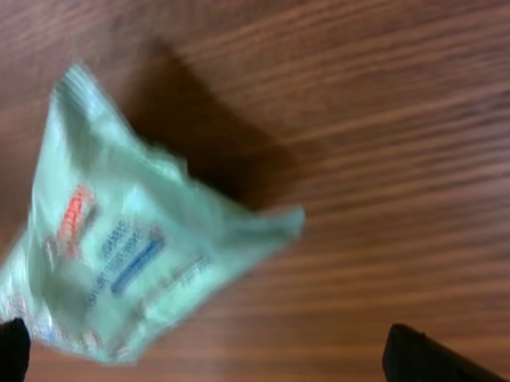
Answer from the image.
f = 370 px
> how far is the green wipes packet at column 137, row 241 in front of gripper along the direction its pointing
About 2.6cm.
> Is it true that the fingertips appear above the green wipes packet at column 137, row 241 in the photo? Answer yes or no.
No.
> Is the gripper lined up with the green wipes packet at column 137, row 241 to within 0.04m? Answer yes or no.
yes
